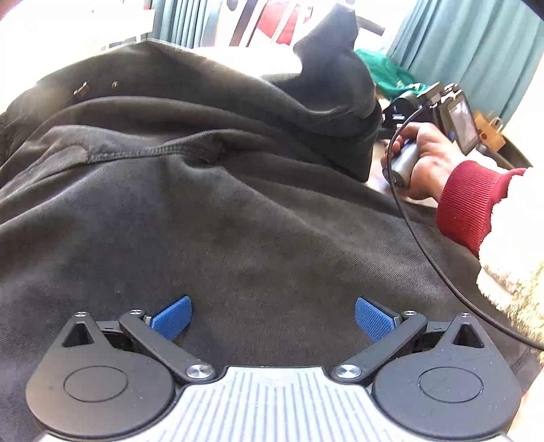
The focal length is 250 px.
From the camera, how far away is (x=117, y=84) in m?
0.214

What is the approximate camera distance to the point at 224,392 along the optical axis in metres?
0.053

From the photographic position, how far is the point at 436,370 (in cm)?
5.3

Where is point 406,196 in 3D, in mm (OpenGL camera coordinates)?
(169, 51, -298)

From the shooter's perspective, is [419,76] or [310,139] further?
[419,76]

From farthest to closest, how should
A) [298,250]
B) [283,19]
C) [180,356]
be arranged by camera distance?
[283,19] > [298,250] > [180,356]

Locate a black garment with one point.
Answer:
[238,211]

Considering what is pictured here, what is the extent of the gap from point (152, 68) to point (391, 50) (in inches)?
64.23

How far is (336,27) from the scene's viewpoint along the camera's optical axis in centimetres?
19.0

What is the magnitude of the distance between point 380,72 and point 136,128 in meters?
1.498

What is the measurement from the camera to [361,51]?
3.901 feet

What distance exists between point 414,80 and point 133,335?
6.142 feet

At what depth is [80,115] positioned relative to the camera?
187 millimetres

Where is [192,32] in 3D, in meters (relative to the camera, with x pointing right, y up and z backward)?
(-0.543, 1.313, -1.175)

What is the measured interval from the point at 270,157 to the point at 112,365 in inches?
8.69

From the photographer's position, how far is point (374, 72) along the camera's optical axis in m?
1.195

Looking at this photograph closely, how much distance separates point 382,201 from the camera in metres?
0.259

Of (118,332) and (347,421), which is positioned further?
(118,332)
